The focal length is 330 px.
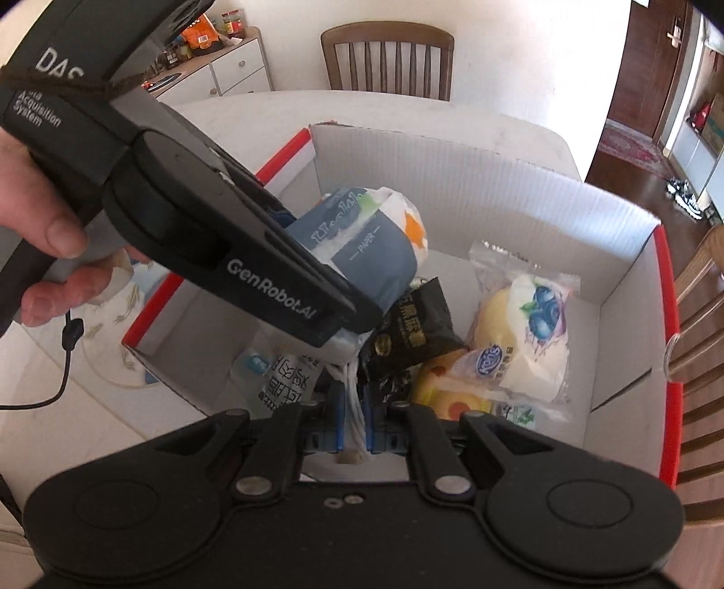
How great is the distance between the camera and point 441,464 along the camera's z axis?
0.063 meters

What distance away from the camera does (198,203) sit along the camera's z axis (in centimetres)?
6.7

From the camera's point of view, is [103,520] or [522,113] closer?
[103,520]

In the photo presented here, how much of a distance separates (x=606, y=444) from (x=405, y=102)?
52.5 centimetres

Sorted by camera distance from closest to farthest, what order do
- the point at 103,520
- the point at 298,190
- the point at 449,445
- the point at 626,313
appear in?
the point at 103,520 < the point at 449,445 < the point at 626,313 < the point at 298,190

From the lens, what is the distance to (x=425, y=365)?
199 millimetres

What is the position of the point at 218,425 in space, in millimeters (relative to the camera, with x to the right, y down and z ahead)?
(-35, 30, 78)

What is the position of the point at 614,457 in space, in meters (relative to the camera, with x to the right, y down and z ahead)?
(0.152, 0.087, 0.139)

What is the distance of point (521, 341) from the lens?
0.512 feet

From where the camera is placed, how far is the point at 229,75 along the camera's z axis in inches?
36.16

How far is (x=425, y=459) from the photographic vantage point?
6.4cm

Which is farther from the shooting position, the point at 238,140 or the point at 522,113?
the point at 522,113

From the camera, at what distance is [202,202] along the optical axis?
6.8cm

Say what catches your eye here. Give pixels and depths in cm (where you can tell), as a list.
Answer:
- patterned blue mat [112,317]: 30.1 cm
- coiled white cable [352,398]

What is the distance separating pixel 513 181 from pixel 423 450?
203 mm

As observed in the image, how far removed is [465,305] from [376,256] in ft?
0.411

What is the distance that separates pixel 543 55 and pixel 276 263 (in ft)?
3.916

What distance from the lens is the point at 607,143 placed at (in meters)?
1.645
